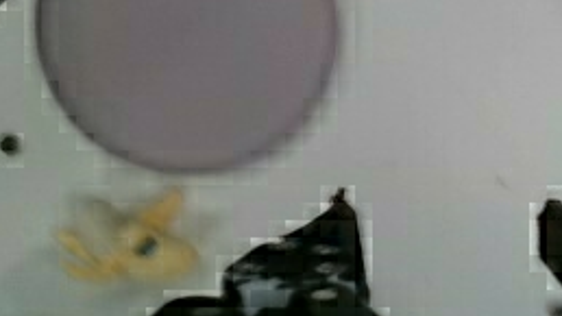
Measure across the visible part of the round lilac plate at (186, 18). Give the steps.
Real size ≈ 23.4 cm
Opposite edges: (35, 21), (336, 21)
Size in pixels = 336 - 35 = 301 px
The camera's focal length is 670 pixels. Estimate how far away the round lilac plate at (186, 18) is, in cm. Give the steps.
Distance = focal length * real size / size in pixels = 670 * 23.4 / 301 = 52.1 cm
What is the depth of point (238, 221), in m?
0.531
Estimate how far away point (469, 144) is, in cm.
53.9
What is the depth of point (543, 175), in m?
0.539
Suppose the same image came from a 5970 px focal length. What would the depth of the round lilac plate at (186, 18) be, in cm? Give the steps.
Distance = focal length * real size / size in pixels = 5970 * 23.4 / 301 = 464.1 cm
